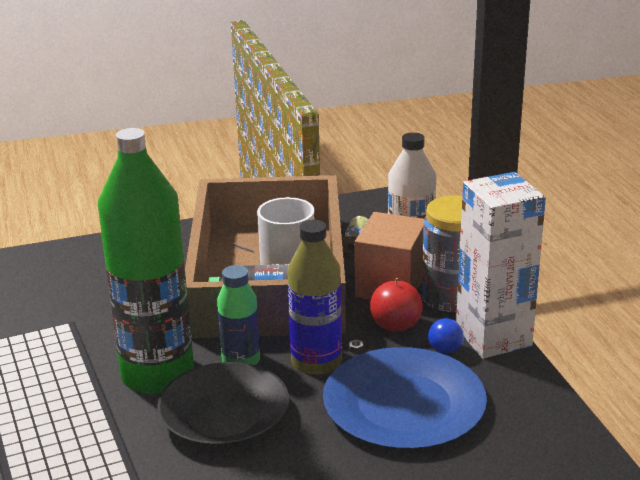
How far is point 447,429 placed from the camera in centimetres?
119.4

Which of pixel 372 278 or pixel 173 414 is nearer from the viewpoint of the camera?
pixel 173 414

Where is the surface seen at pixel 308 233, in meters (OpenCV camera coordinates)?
(-0.013, -0.007, 1.230)

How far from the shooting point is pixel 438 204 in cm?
138.5

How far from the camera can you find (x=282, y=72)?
293.3 centimetres

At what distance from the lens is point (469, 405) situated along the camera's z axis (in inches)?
48.41

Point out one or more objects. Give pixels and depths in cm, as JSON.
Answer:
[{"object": "bottle", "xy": [238, 317], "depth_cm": 128.0}]

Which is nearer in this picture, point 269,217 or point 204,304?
point 204,304

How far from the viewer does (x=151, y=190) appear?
1.171 m

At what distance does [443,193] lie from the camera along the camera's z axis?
3.538 m

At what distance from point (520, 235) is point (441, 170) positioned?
8.025ft

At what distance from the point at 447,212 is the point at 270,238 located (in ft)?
0.800

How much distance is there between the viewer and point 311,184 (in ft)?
5.235

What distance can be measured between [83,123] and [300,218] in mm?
2660

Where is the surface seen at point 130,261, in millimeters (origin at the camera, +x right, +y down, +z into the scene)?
(-206, 23, 1192)

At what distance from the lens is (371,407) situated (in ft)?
4.075

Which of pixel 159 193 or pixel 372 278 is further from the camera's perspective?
pixel 372 278

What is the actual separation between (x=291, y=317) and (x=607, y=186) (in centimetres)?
248.2
